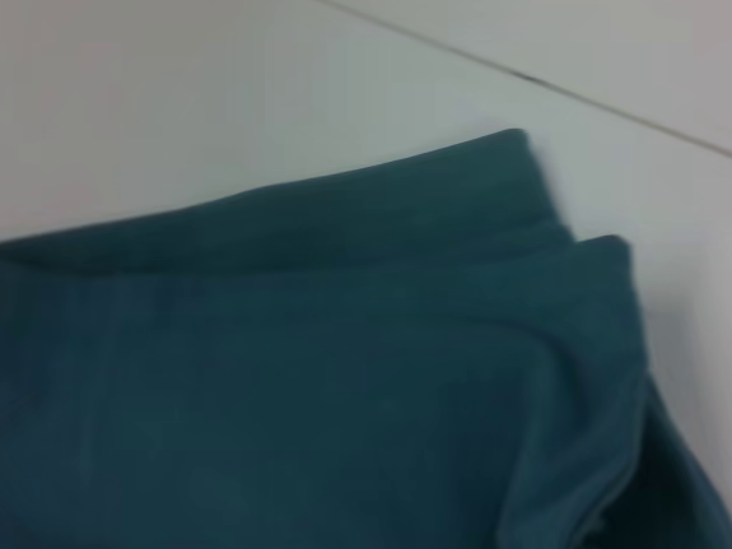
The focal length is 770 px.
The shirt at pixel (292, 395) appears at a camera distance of 0.27 m.
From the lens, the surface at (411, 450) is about 0.26 m away.
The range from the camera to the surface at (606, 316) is 0.27 m.
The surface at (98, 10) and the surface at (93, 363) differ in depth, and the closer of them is the surface at (93, 363).
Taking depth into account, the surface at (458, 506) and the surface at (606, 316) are 0.08 m apart.
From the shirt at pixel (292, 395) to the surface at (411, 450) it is 0.05 m.
